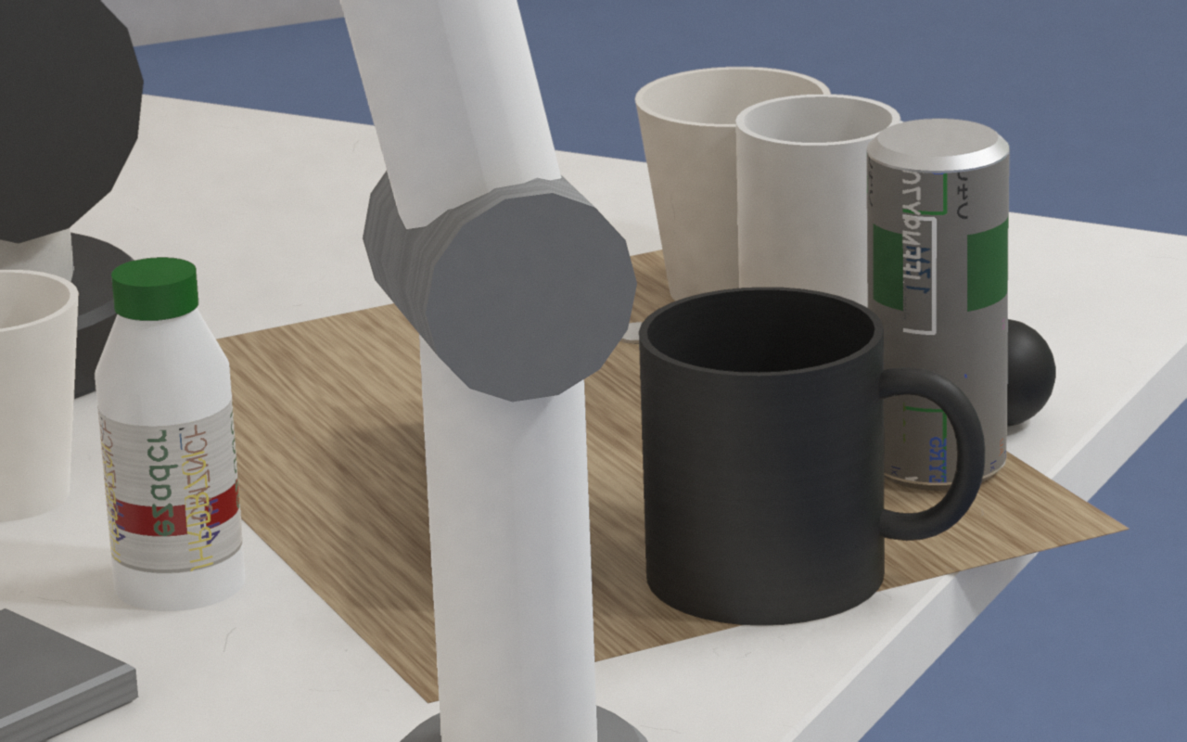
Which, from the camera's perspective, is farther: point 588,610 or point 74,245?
point 74,245

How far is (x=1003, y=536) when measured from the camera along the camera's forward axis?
1361 mm

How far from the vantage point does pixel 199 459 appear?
4.293 ft

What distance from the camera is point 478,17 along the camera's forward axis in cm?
103.0

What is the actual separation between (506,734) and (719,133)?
0.480 m

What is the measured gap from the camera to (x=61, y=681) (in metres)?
1.243

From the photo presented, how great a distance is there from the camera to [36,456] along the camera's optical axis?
139.8cm

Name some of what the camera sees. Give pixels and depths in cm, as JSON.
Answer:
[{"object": "mug", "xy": [778, 454], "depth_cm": 127.4}, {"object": "can", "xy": [940, 286], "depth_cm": 136.6}]

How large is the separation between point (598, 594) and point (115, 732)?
0.189 m

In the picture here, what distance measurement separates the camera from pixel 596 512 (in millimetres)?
1394

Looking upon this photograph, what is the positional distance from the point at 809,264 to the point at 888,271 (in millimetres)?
120

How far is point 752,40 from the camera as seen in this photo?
4.900m

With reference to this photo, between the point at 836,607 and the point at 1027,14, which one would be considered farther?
the point at 1027,14

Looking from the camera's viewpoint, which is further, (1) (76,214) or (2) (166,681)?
(1) (76,214)

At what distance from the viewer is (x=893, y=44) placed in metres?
4.863

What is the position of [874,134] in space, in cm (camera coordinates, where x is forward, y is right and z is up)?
(152.5, 11.6, 9.8)

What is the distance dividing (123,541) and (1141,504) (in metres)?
2.249

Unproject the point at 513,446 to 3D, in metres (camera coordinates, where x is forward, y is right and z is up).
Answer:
(1.079, -0.024, -0.022)
